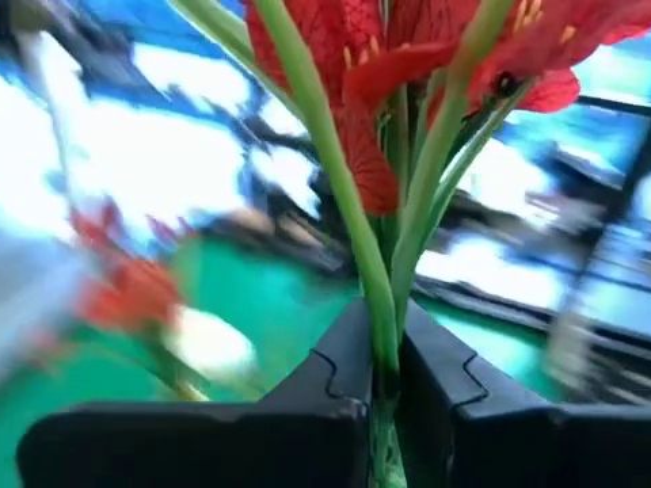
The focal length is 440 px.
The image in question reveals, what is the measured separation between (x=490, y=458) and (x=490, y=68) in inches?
2.47

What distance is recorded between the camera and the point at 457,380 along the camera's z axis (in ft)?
0.22

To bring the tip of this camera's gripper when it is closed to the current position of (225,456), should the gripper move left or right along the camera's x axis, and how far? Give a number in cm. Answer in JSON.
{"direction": "left", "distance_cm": 2.0}

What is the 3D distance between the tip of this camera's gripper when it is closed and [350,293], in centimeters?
75.0

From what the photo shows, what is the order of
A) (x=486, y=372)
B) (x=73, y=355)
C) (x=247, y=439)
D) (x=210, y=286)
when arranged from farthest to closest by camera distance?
(x=210, y=286) > (x=73, y=355) > (x=486, y=372) > (x=247, y=439)

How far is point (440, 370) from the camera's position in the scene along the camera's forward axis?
7.0 cm

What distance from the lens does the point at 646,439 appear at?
1.34 inches

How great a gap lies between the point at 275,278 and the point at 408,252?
0.79 meters

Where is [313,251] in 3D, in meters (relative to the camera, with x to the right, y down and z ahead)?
(-0.024, 0.016, 0.952)

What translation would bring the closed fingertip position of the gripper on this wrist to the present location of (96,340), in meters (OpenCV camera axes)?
(-0.356, 0.126, 0.553)

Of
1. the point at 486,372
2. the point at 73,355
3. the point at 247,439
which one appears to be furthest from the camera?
the point at 73,355

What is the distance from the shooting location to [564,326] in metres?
0.78

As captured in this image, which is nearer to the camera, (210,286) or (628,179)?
(628,179)

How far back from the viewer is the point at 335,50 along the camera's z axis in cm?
8.0

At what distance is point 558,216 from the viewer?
2.349ft

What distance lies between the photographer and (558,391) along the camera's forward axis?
0.70 m

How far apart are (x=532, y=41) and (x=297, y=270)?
83.2 cm

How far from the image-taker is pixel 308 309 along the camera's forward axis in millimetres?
796

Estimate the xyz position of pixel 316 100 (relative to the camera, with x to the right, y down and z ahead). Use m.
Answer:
(-0.001, -0.025, 0.076)

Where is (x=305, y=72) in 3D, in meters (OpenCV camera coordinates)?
(-0.003, -0.029, 0.075)

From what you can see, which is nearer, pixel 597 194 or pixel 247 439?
pixel 247 439

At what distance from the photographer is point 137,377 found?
24.26 inches

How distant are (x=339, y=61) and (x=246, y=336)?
67.3cm

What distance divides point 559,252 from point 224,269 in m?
0.61

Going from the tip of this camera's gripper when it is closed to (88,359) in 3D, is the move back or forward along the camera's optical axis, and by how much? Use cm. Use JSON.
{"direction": "forward", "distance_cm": 52.1}

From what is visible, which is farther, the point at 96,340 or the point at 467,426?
the point at 96,340
